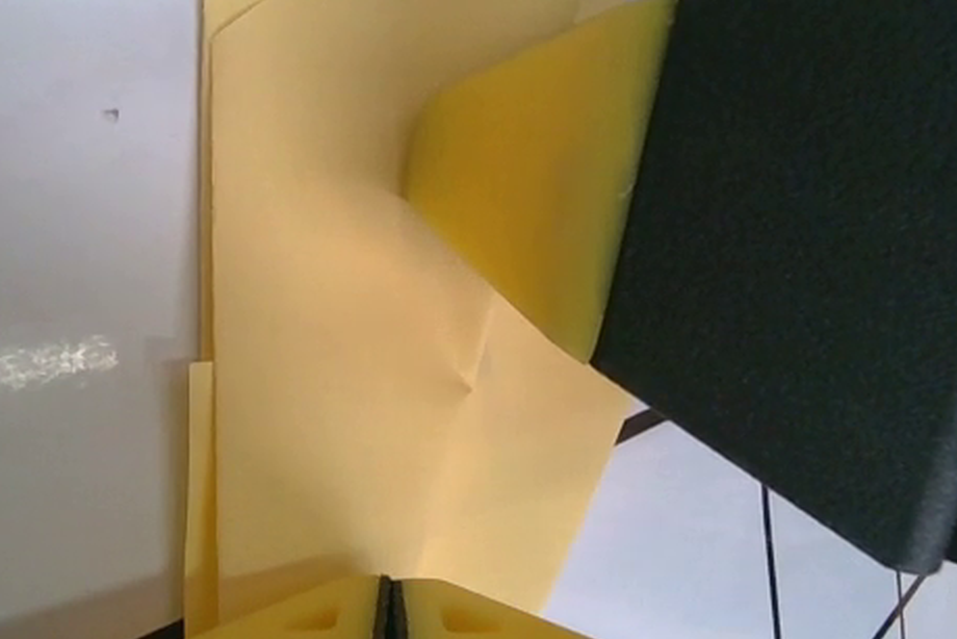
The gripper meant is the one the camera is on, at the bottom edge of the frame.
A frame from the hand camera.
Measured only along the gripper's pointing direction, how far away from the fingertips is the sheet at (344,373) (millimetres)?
24 millimetres
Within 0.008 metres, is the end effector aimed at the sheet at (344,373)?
no
